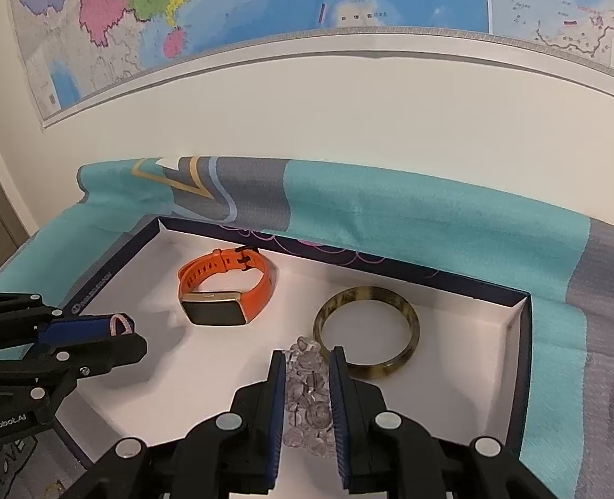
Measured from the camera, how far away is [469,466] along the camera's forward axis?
0.192ft

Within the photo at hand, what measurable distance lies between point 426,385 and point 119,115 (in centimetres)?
46.5

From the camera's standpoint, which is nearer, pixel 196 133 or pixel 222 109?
pixel 222 109

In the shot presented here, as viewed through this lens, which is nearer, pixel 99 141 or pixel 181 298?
pixel 181 298

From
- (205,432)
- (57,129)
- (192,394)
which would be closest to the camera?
(205,432)

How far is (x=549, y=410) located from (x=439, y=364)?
0.238 ft

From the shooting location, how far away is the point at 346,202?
0.867 ft

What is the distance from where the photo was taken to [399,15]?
0.173 m

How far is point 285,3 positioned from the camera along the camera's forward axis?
0.199 metres

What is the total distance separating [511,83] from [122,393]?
0.327m

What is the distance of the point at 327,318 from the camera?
198 millimetres

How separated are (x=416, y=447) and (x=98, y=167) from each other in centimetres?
55.3

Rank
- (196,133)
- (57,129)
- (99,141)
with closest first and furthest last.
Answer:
(196,133) < (99,141) < (57,129)

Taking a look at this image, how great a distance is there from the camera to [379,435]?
7.1 cm

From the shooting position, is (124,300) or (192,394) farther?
(124,300)

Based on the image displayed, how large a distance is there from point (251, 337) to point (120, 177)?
35.5 centimetres

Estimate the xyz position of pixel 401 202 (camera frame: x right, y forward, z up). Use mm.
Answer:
(72, 241, 37)

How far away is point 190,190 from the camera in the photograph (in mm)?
356

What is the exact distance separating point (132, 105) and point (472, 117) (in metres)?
0.378

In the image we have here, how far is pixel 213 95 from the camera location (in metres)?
0.286

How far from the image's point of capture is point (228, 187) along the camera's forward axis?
0.320m

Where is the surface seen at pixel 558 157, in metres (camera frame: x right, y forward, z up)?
(0.176, 0.173, 0.069)

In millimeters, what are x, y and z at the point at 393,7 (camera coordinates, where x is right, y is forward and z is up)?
(58, 171, 166)
